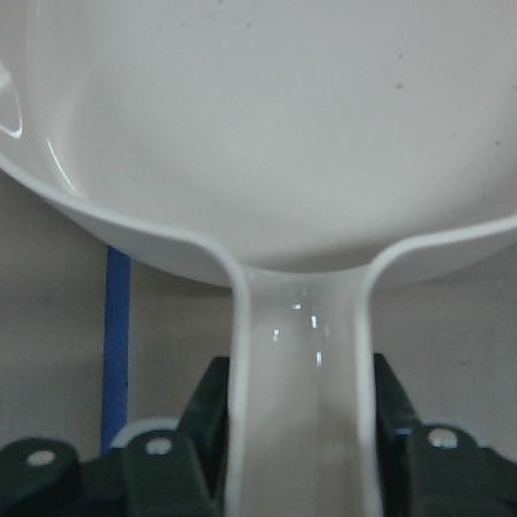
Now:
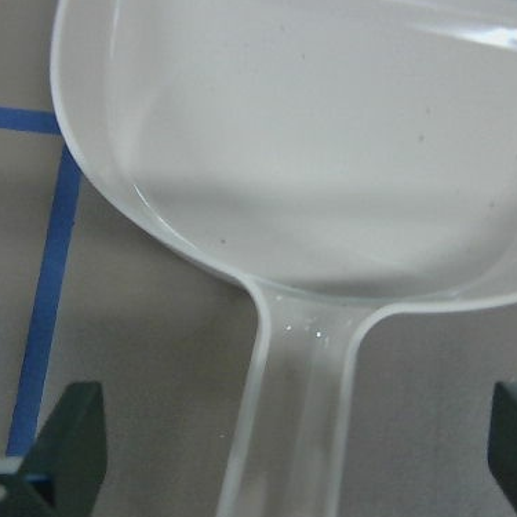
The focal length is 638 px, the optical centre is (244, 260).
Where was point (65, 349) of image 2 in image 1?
hidden
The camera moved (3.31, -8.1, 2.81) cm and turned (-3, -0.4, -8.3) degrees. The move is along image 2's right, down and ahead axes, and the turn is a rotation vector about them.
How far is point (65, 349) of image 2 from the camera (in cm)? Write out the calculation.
In image 1: hidden, so can't triangulate
Depth ≈ 26.0 cm
